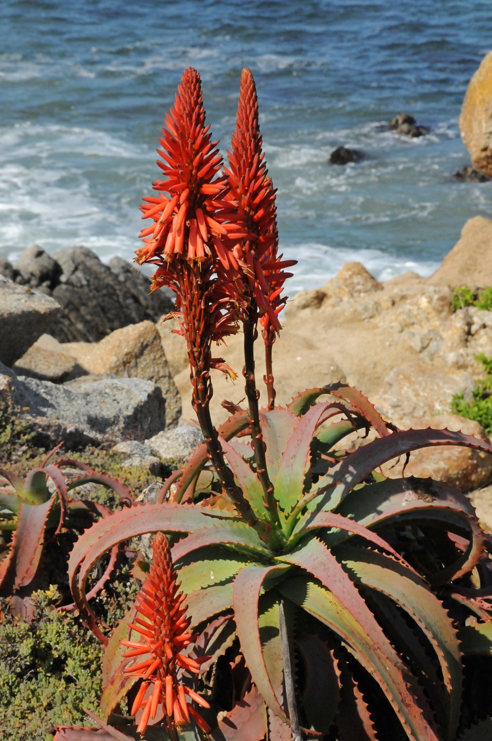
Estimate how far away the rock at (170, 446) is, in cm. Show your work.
Edge pixels: (146, 446), (201, 430)
Physical size ~ 36.5 cm
Size in pixels = sqrt((201 - 146)**2 + (446 - 430)**2) = 57 px
Focal length ~ 700 px
Depth = focal length * physical size / size in pixels = 700 * 36.5 / 57 = 448.2 cm
